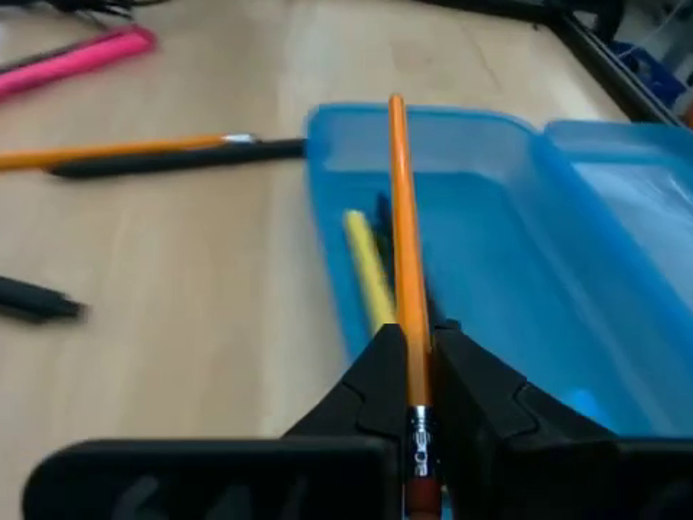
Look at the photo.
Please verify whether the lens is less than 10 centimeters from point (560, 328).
Nope
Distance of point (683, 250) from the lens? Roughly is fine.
Depth: 28 centimeters.
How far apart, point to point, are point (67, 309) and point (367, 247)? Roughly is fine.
That's roughly 13 centimeters.
